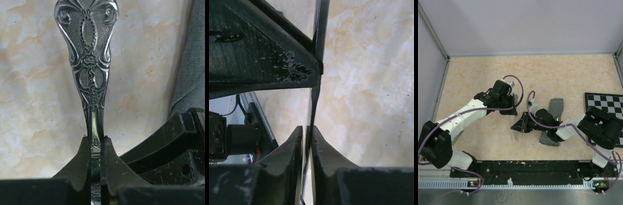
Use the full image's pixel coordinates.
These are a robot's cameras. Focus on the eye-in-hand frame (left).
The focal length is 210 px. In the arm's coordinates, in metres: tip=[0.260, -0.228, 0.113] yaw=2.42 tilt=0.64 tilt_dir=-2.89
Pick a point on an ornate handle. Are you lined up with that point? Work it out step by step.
Ornate handle: at (88, 58)
Where the gripper would land if lowered straight down: (63, 105)
Offset right in the picture ≈ -0.017 m (measured parallel to the ground, though from here the point appears right of the landing spot)
Offset up in the picture ≈ 0.061 m
Picture right, in the arm's axes = (cos(yaw), sin(yaw)) = (cos(2.42), sin(2.42)) = (-0.751, 0.661)
Picture up, in the arm's axes = (-sin(yaw), cos(yaw)) = (-0.661, -0.751)
Move = offset right × picture right + offset up × picture up = -0.017 × (-0.751, 0.661) + 0.061 × (-0.661, -0.751) = (-0.028, -0.057) m
New position = tip + move = (0.260, -0.228) + (-0.028, -0.057) = (0.232, -0.285) m
Distance to move = √((-0.028)² + (-0.057)²) = 0.064 m
Lined up (within 0.02 m)? 0.064 ≥ 0.02, so no
